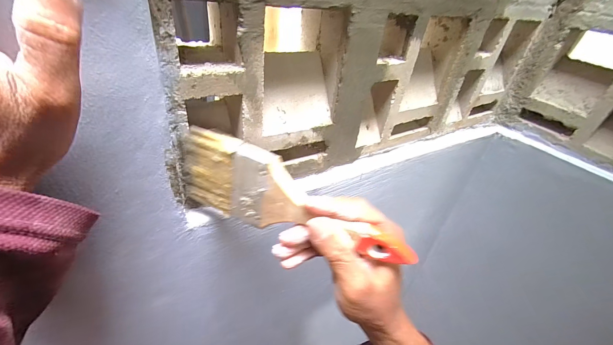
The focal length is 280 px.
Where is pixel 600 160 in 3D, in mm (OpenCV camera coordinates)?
(460, -19, 442)

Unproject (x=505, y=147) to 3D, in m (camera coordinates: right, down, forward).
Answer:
(0.369, -0.047, 0.523)

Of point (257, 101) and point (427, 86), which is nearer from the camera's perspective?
point (257, 101)

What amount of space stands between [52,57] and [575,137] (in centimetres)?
63.4

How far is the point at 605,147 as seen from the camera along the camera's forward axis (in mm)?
449

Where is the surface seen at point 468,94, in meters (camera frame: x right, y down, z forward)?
(0.264, -0.127, 0.459)

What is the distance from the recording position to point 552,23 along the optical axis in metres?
0.43

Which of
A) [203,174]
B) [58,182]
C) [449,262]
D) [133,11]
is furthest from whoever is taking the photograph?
[449,262]

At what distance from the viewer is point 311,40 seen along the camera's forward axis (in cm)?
32.7

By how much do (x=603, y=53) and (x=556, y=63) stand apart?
2.34 inches

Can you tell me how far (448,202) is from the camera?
2.126 ft

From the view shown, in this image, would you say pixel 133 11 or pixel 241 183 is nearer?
pixel 133 11

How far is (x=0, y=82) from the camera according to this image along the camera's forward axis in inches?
4.89

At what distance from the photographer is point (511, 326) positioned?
659 millimetres

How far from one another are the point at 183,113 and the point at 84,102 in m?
0.07

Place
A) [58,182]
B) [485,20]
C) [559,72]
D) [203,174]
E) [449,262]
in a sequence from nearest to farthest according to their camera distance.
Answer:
[58,182], [203,174], [485,20], [559,72], [449,262]

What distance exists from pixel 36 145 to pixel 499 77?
1.994 ft

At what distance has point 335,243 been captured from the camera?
21.1 cm

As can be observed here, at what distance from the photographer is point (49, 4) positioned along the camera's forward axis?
124 millimetres

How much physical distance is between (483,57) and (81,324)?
596 millimetres

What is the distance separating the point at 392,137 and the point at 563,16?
1.023 ft

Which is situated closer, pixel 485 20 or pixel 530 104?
pixel 485 20

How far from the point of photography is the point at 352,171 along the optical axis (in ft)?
1.25
